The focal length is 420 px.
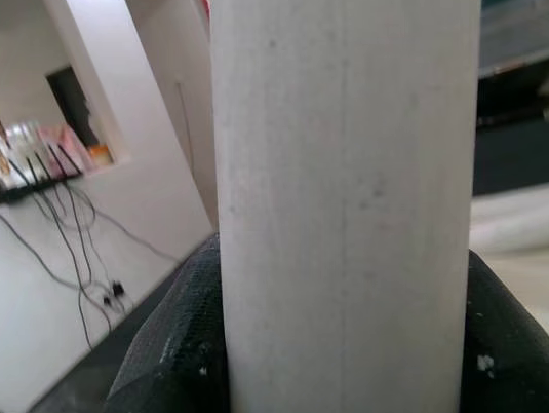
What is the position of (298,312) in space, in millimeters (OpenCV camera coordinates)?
(3, 14, 56)

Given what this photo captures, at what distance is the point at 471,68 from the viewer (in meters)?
0.057

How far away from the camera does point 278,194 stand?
0.182 feet

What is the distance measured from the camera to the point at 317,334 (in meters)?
0.056

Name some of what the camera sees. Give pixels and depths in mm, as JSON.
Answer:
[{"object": "shaft", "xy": [344, 198], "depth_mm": 54}]

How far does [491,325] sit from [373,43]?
4.4 centimetres

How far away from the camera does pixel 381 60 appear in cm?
5.2

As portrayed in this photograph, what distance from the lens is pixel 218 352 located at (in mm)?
61

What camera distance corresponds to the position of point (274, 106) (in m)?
0.055

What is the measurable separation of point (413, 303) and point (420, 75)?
31 mm

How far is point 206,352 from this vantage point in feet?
0.197

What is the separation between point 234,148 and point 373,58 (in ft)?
0.073

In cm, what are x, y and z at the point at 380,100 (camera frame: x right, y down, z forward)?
(1.4, -1.4, 5.3)

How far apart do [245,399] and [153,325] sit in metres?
0.018

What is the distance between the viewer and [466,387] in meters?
0.062
